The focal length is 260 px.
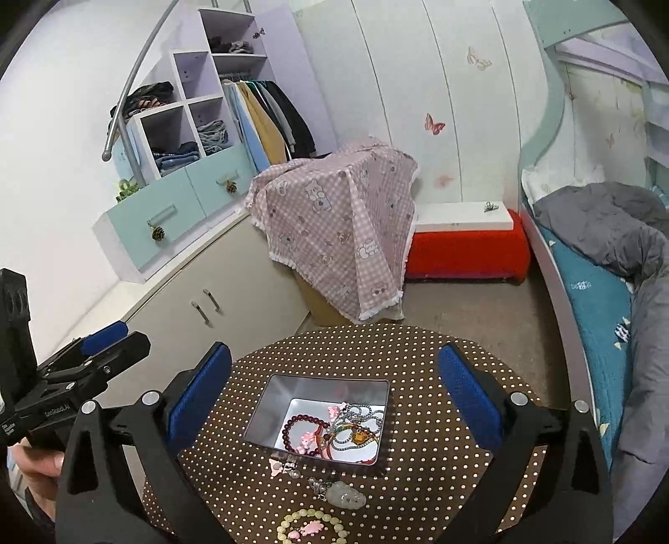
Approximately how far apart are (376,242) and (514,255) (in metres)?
0.822

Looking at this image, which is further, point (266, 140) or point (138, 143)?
point (266, 140)

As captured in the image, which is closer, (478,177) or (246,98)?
(246,98)

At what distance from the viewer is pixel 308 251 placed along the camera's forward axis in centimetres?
112.2

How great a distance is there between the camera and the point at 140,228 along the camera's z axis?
0.697 m

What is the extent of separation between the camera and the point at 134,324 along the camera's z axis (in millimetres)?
601

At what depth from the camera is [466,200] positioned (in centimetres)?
139.6

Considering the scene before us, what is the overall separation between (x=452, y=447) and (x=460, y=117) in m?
1.504

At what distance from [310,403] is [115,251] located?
93.1cm

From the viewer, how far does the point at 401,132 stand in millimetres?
1313

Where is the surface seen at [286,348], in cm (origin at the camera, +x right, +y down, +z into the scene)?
(-7.8, 12.6, 41.2)

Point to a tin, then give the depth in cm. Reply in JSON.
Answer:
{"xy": [266, 413], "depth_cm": 26.5}

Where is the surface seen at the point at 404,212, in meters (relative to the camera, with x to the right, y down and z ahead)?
(0.370, -0.311, 1.271)

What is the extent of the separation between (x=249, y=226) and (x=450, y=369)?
105.8 cm

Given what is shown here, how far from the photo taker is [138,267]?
702mm

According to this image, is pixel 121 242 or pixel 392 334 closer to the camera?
pixel 392 334

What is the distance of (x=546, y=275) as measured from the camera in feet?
2.752

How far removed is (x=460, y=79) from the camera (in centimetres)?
97.5
